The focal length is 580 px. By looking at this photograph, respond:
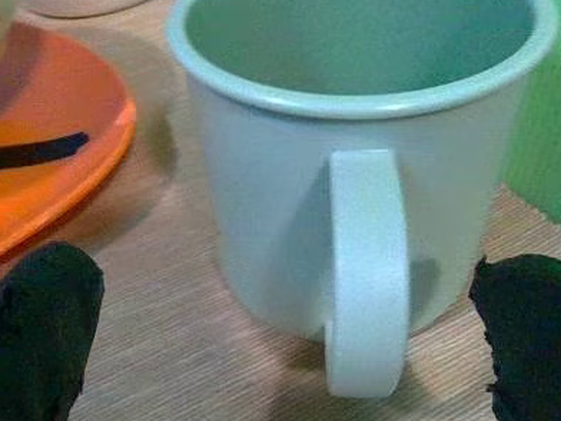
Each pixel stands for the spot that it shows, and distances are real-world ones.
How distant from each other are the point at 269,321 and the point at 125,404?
0.045 m

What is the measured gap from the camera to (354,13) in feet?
0.584

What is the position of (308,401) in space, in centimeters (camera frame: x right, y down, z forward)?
(0.7, 4.9, 14.5)

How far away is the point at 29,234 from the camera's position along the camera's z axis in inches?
7.23

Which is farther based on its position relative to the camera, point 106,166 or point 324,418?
point 106,166

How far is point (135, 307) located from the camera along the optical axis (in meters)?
0.169

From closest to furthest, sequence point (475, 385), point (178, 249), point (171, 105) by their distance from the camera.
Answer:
point (475, 385) < point (178, 249) < point (171, 105)

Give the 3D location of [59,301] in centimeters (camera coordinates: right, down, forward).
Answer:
(-3.2, 1.3, 8.2)

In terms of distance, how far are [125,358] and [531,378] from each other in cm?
10.8

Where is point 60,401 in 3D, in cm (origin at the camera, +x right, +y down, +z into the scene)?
(-3.0, 2.6, 7.5)

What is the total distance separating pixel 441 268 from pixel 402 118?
52mm

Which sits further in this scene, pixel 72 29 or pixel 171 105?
pixel 72 29

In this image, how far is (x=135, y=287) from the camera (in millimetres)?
175

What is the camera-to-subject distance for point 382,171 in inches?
4.38

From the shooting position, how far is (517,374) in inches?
3.42

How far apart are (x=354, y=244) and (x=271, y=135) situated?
0.031 metres

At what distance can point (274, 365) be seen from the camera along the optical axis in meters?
0.153

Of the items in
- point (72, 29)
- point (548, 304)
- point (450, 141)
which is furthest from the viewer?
point (72, 29)

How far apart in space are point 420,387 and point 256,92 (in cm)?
8.6

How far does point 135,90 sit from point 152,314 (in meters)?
0.129

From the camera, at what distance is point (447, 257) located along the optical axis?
0.485 ft

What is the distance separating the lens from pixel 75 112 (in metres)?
0.243

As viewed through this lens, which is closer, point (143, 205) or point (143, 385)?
point (143, 385)
